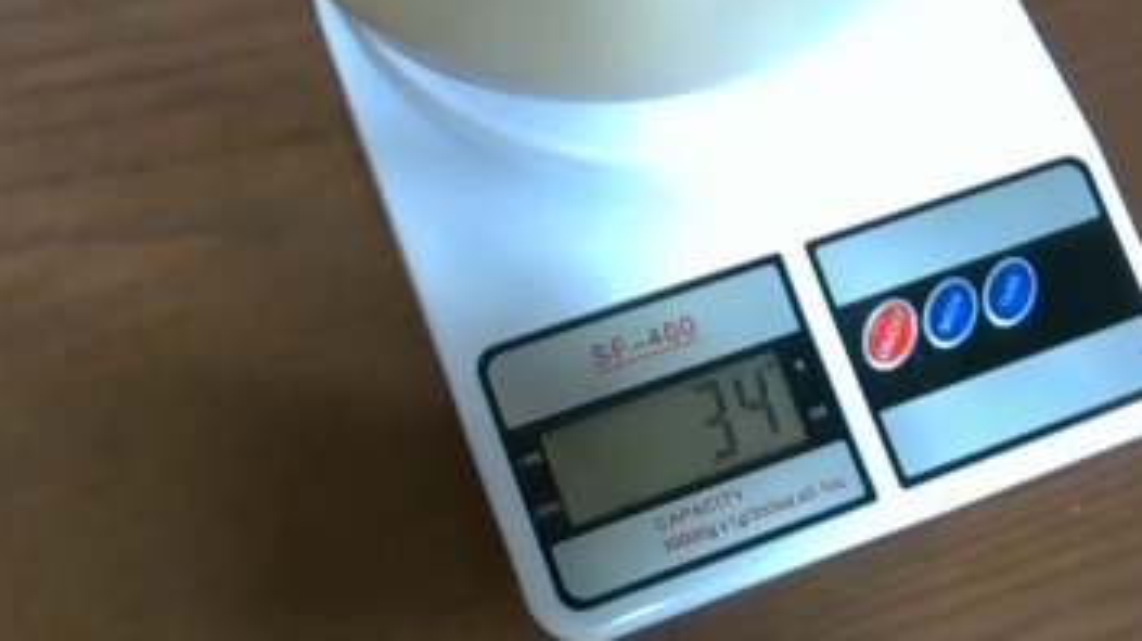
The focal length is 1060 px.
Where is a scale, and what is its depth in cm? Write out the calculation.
Position in the image: (795, 310)
Opposite edges: (431, 331), (1072, 95)
Size in pixels = sqrt((1072 - 431)^2 + (331 - 95)^2) = 683 px
Real size: about 15.1 cm
Distance from the camera = focal length * real size / size in pixels = 1060 * 15.1 / 683 = 23.4 cm
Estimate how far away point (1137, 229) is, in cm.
25.3
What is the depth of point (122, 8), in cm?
25.2
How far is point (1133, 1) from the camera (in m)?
0.270
